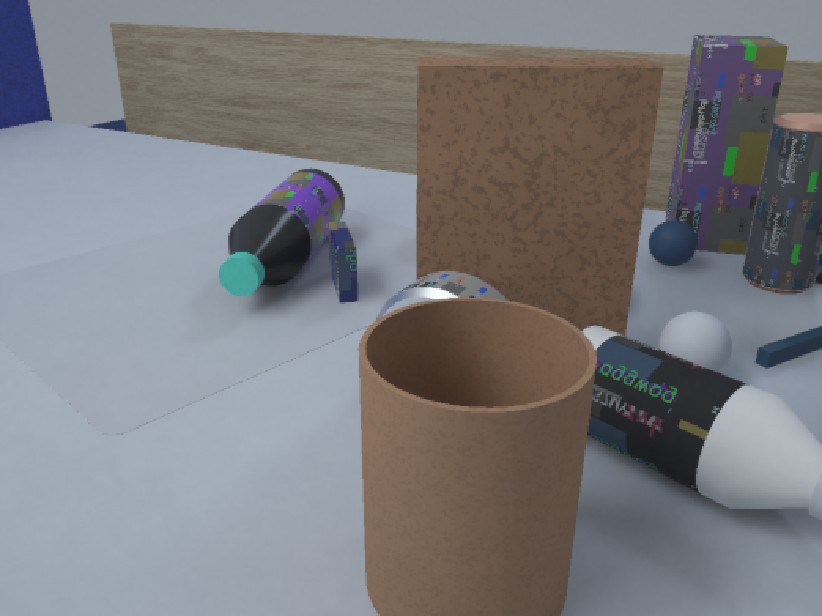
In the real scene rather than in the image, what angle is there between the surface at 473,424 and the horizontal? 90 degrees.
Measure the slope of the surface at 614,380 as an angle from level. 48 degrees.
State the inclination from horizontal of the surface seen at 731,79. 90 degrees.
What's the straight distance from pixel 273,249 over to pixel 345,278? 6cm.
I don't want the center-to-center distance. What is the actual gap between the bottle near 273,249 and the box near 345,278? 1cm.
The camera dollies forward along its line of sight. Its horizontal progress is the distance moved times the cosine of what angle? 26 degrees.
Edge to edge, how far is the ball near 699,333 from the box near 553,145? 2cm.
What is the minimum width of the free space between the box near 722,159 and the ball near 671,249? 2cm.
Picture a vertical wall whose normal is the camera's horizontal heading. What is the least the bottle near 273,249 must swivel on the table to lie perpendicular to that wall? 9 degrees.
